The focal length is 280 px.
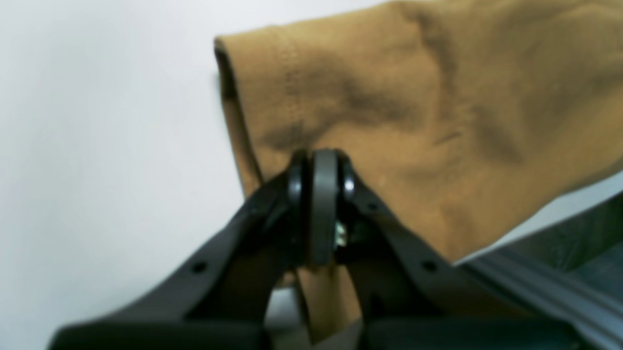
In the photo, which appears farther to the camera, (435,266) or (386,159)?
(386,159)

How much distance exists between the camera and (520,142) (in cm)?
16.4

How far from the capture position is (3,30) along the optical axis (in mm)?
87

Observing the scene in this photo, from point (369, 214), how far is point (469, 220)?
0.330 ft

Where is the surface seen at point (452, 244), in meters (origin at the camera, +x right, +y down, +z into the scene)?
(0.080, 0.039, 0.153)

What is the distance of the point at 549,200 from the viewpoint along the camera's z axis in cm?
18.0

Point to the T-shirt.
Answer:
[444,121]

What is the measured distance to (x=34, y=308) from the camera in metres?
0.11

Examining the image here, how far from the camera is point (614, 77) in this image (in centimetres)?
17.1

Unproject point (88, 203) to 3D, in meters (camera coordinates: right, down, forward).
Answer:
(-0.084, 0.011, 0.105)

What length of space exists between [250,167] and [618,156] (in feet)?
0.82

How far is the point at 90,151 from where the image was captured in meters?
0.10

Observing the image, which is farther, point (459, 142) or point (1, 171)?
point (459, 142)

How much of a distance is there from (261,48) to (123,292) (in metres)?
0.12

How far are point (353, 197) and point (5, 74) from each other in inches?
4.74

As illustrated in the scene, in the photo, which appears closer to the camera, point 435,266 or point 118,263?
point 435,266

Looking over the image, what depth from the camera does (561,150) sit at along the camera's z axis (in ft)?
0.58

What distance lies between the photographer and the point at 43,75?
93mm
